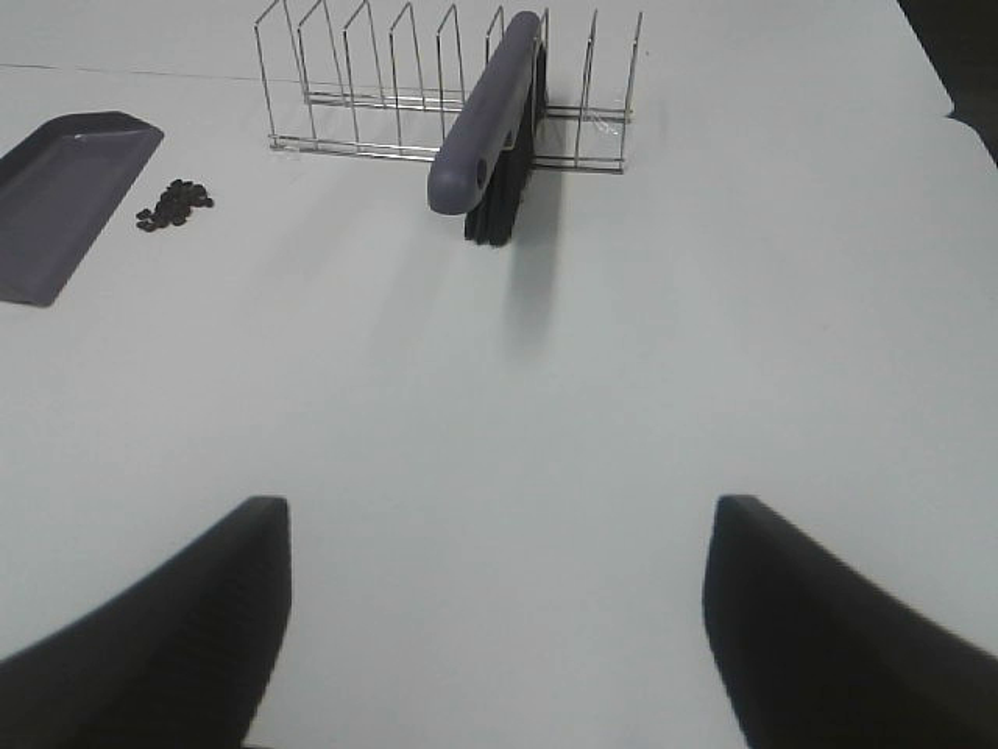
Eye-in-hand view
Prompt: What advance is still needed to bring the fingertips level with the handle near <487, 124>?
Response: Around 36 centimetres forward.

